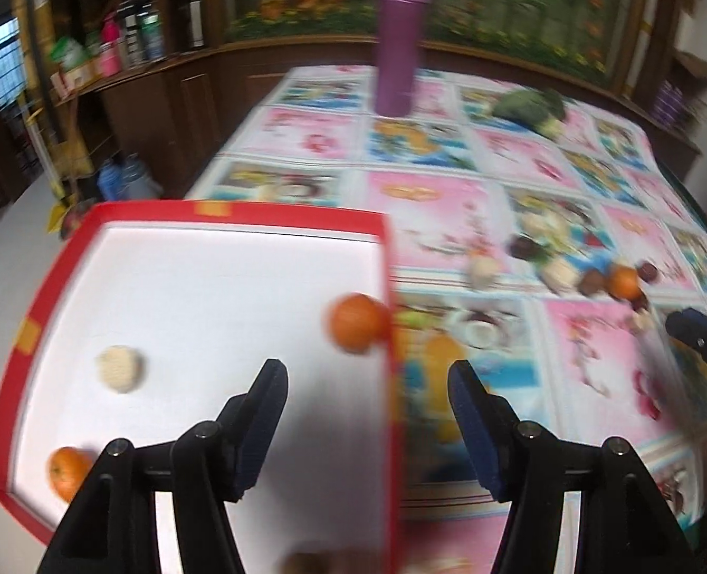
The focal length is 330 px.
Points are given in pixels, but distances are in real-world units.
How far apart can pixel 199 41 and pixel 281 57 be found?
44.4 centimetres

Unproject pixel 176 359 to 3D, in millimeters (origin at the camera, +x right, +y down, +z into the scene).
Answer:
(-108, 44, 175)

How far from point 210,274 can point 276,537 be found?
174 millimetres

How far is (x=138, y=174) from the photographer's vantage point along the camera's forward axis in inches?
46.52

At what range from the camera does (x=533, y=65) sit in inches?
37.39

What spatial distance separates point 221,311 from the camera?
0.20 metres

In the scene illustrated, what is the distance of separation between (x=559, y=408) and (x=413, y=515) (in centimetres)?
11.3

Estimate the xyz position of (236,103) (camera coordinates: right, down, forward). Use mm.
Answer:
(-528, -807, 1217)

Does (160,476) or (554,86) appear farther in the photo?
(554,86)

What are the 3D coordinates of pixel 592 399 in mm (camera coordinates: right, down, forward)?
(161, 78, 168)

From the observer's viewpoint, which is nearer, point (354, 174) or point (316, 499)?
point (316, 499)

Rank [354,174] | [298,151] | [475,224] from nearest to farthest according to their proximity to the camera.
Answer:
1. [475,224]
2. [354,174]
3. [298,151]

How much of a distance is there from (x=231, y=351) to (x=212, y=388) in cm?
2.6

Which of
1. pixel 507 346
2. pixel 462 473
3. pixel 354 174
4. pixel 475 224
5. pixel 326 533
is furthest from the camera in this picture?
pixel 354 174

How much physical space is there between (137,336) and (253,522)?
0.447 feet

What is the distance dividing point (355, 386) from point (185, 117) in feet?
4.78

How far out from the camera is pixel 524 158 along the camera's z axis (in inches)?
14.13

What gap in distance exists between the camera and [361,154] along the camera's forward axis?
340mm

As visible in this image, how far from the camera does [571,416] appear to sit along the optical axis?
16.3 cm

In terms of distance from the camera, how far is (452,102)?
0.46 meters

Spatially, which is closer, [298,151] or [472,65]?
[298,151]

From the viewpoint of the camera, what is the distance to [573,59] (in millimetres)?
903

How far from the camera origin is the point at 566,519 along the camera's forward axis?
4.77 inches
